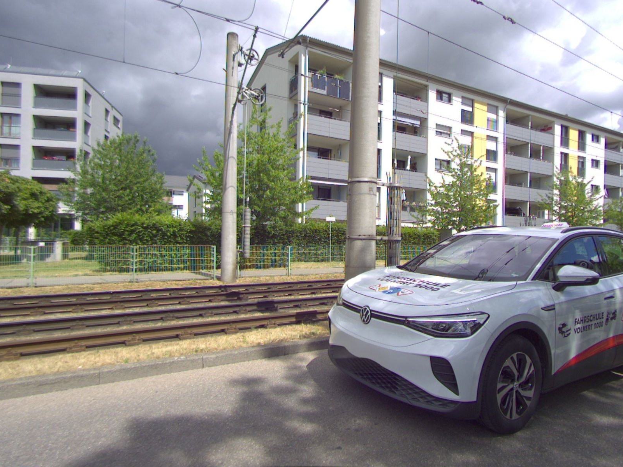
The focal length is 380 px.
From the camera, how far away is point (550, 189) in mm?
39099

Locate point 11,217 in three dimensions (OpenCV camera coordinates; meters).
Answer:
(-15.04, -0.76, 19.23)

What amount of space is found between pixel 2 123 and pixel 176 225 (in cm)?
3288

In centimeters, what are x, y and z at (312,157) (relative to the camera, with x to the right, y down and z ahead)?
(6, -496, 2583)

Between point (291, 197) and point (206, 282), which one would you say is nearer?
point (206, 282)

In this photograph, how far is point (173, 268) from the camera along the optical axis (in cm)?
1215

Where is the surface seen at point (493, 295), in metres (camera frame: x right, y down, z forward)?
(1.38, 0.46, 2.90)

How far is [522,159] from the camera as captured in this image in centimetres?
3694

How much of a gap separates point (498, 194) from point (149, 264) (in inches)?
1235

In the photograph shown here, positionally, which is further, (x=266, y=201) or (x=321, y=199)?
(x=321, y=199)

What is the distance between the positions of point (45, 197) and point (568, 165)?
4622 centimetres

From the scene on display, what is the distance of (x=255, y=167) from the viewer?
1589cm

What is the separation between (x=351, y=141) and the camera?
20.1ft

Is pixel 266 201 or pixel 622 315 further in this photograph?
pixel 266 201

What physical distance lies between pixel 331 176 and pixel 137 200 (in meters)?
12.4

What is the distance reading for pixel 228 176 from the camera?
1255 centimetres

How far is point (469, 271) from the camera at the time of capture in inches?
139

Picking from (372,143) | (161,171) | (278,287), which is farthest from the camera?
(161,171)

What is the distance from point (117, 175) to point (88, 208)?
270cm

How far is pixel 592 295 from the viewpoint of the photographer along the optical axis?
356 cm

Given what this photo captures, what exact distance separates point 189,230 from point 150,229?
1425mm

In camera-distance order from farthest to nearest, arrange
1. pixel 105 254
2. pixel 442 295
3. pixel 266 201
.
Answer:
pixel 266 201
pixel 105 254
pixel 442 295

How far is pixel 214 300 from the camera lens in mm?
9225
